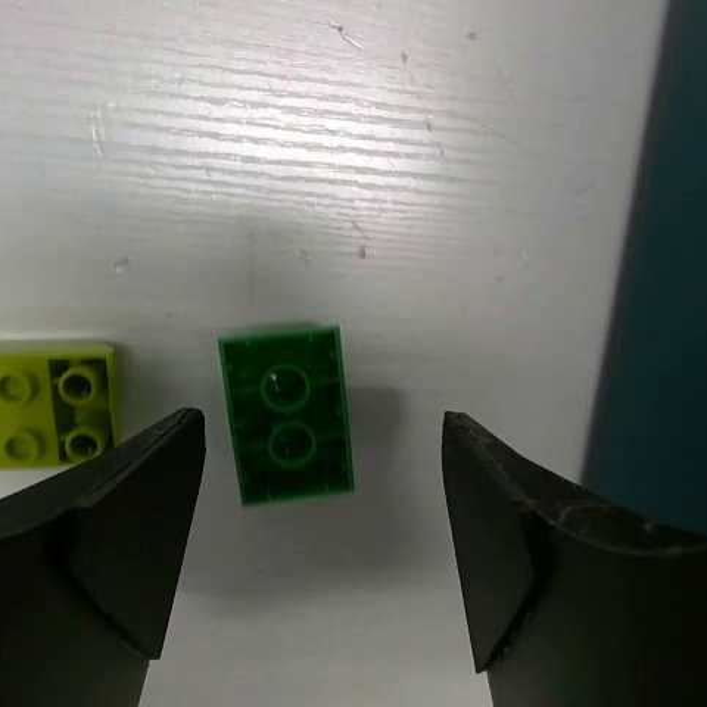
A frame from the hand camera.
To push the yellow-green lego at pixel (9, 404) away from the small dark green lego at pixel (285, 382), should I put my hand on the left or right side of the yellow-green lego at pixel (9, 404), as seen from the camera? right
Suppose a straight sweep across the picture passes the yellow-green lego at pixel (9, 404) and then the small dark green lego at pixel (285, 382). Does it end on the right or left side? right
